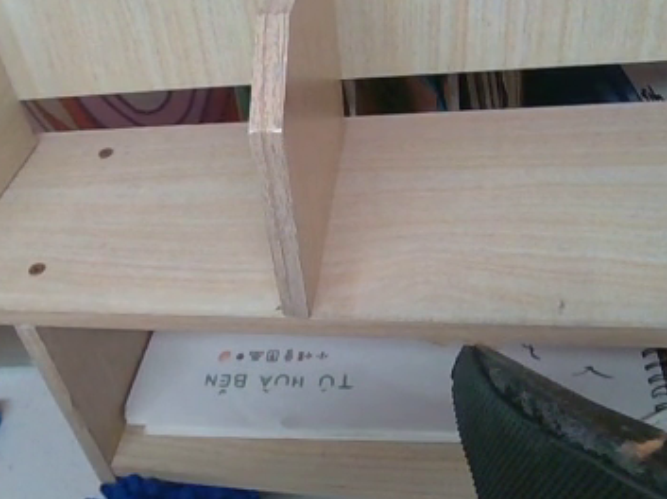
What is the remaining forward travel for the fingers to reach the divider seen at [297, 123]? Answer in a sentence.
That'd be 12.9 centimetres.
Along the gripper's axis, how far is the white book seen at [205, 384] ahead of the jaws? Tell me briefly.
14.2 centimetres more.
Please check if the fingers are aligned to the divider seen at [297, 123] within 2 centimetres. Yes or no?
no
